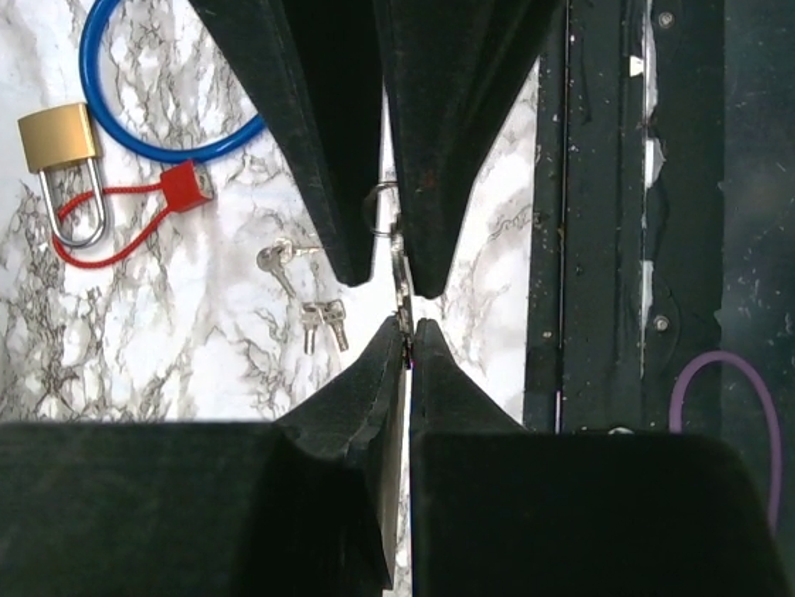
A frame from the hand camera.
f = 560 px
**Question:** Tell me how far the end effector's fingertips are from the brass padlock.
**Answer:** 43.0 cm

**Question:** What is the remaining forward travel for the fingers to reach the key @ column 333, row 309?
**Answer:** 17.5 cm

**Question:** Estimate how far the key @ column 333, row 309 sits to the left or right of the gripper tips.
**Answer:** left 7.5 cm

